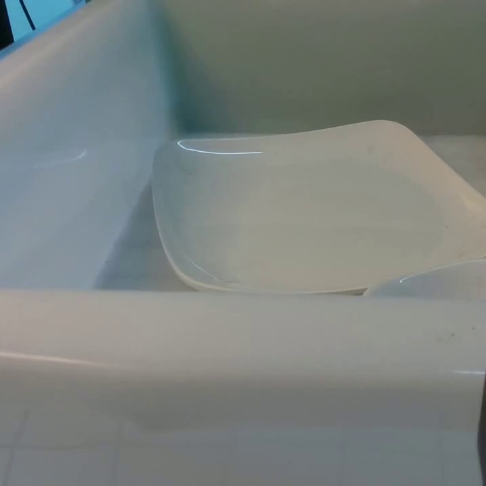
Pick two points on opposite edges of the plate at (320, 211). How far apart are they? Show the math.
Real span ~ 24.8 cm
Edges: (158, 227), (482, 195)
Apparent span = sqrt((482 - 158)**2 + (227 - 195)**2) = 326 px
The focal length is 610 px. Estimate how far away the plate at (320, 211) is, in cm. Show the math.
Depth = focal length * real span / apparent span = 610 * 24.8 / 326 = 46.4 cm
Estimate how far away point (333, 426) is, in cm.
14.8
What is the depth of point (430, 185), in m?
0.501
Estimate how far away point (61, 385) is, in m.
0.142
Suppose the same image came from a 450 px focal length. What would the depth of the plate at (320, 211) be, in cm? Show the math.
Depth = focal length * real span / apparent span = 450 * 24.8 / 326 = 34.2 cm
